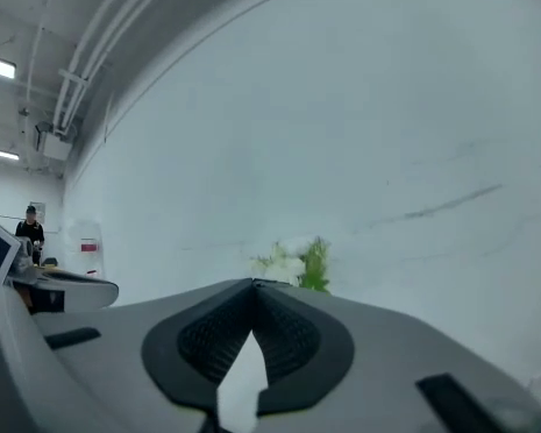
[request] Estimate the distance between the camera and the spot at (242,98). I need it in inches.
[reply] 21.5 inches
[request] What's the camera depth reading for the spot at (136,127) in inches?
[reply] 35.5 inches
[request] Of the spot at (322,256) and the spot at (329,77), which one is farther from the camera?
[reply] the spot at (329,77)
